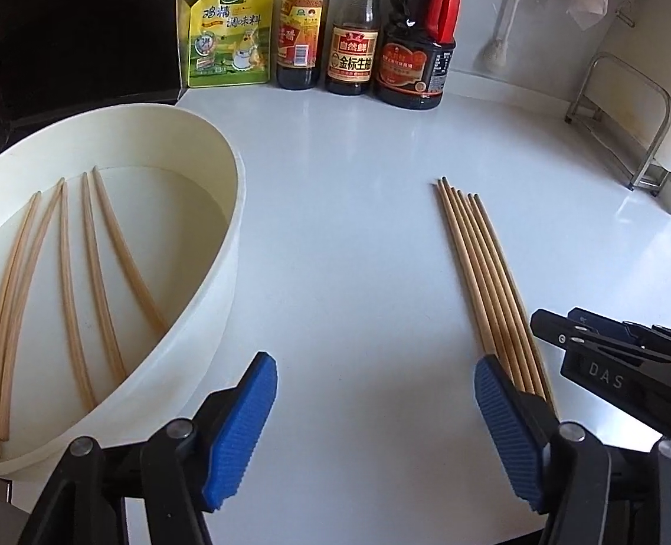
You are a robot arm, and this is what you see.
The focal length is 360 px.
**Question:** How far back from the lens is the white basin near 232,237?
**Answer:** 15.5cm

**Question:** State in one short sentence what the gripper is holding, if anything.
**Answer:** The gripper isn't holding anything.

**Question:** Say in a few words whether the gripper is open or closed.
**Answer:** Open

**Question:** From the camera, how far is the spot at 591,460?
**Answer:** 5.6cm

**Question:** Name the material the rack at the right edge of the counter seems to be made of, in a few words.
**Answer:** Shiny metal

